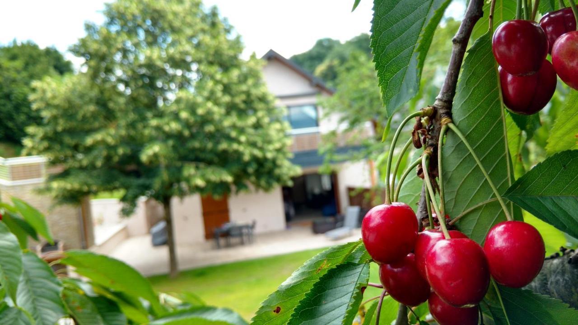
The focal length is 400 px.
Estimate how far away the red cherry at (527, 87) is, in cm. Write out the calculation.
Edges: (500, 85), (556, 85)
True size ≈ 2.7 cm
Size in the image = 556 - 500 = 56 px
Depth = focal length × true size / size in the image = 400 × 2.7 / 56 = 19.3 cm
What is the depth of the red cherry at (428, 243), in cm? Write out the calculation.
Edges: (420, 275), (464, 234)
True size ≈ 2.4 cm
Size in the image = √((464 - 420)² + (275 - 234)²) = 60 px
Depth = focal length × true size / size in the image = 400 × 2.4 / 60 = 16.0 cm
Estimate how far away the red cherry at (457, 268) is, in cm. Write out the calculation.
Edges: (459, 238), (459, 307)
True size ≈ 2.6 cm
Size in the image = 307 - 238 = 69 px
Depth = focal length × true size / size in the image = 400 × 2.6 / 69 = 15.1 cm
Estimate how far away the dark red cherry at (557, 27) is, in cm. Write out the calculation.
Edges: (540, 18), (551, 52)
True size ≈ 1.7 cm
Size in the image = √((551 - 540)² + (52 - 18)²) = 36 px
Depth = focal length × true size / size in the image = 400 × 1.7 / 36 = 18.9 cm
